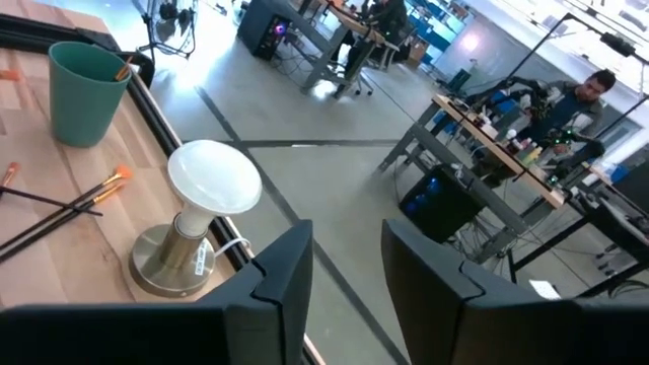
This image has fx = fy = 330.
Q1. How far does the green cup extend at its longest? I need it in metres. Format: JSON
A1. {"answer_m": 0.136}

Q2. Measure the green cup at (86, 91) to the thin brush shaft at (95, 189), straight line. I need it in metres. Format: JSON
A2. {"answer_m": 0.123}

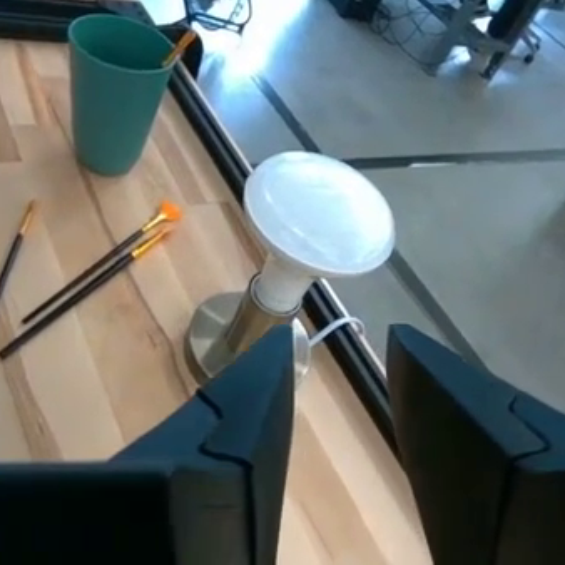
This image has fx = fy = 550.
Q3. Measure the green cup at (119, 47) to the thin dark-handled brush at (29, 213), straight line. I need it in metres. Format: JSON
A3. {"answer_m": 0.164}

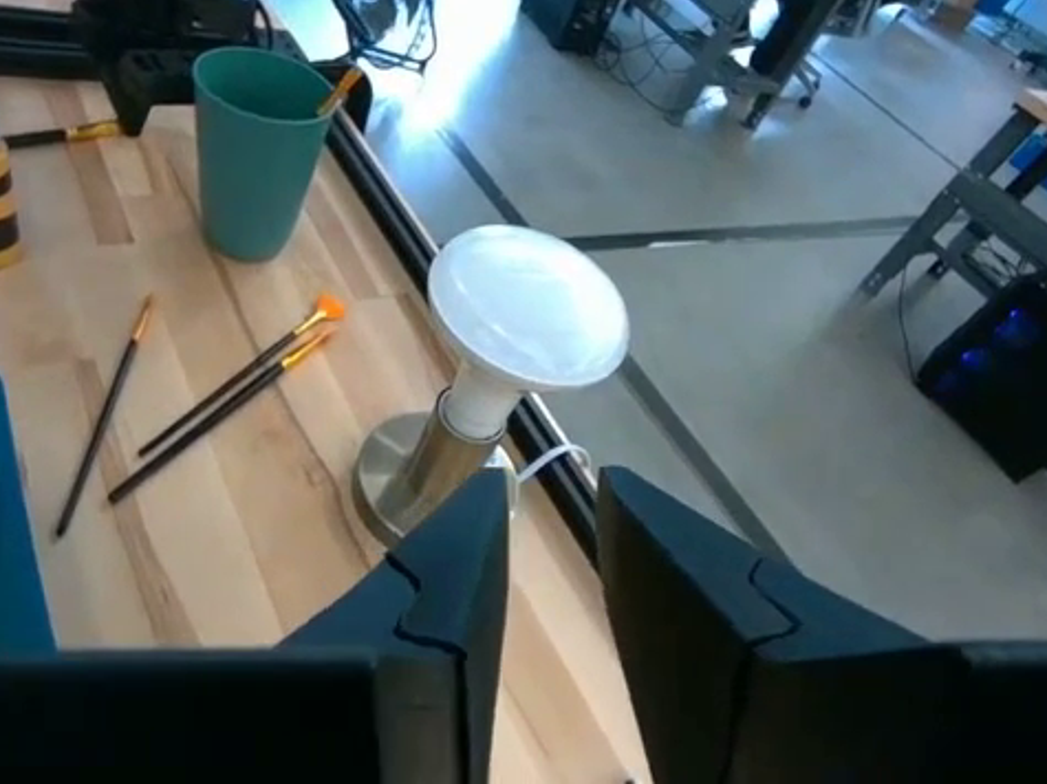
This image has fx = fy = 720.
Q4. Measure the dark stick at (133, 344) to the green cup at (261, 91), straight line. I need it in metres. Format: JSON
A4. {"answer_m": 0.187}

